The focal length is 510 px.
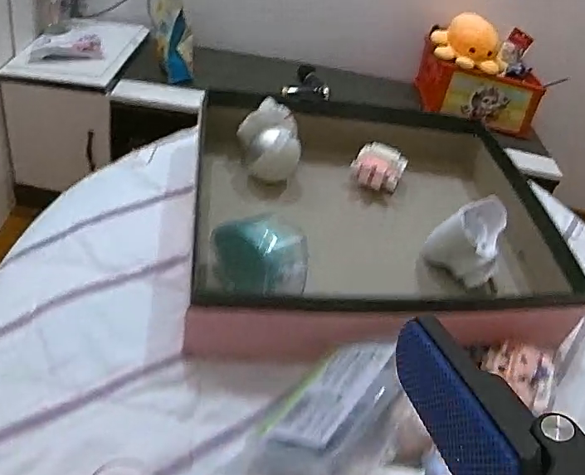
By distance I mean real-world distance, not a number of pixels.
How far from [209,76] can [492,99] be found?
29.63 inches

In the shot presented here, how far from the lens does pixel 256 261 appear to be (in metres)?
0.304

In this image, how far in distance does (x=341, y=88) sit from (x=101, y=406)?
1.200 metres

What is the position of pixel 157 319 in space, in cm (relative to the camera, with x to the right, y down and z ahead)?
(-8.2, 5.2, 30.8)

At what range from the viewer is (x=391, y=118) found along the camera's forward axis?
18.55 inches

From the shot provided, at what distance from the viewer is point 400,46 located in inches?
54.72

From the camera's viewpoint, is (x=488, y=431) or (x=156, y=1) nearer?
(x=488, y=431)

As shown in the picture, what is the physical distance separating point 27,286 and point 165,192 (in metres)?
0.141

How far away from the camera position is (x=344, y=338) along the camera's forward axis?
0.298 meters

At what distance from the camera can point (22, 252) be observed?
324mm

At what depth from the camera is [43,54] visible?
1.119m

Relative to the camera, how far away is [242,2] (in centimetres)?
130.9

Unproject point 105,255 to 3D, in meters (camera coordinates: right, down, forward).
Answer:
(-0.127, 0.014, 0.336)

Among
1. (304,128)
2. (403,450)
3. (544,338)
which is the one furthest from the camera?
(304,128)

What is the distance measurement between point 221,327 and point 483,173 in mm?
320

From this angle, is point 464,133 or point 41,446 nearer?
point 41,446

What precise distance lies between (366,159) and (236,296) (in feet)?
0.729

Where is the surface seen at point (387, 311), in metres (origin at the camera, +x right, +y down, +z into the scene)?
(0.056, 0.043, 0.290)

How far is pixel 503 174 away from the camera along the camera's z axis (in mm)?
446

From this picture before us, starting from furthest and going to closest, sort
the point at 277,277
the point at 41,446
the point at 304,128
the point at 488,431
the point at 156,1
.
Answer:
the point at 156,1 → the point at 304,128 → the point at 277,277 → the point at 41,446 → the point at 488,431

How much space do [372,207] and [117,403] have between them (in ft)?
0.869

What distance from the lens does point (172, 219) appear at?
1.241 ft

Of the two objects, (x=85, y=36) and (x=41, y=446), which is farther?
(x=85, y=36)
